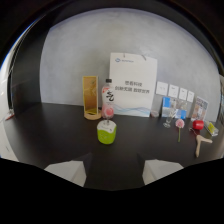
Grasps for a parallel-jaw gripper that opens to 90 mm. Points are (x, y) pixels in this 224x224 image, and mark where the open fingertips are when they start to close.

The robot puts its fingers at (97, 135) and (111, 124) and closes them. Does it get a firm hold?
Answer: Yes

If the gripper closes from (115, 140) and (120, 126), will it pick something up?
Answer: No

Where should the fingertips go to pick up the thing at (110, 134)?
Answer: [[94, 129], [118, 131]]

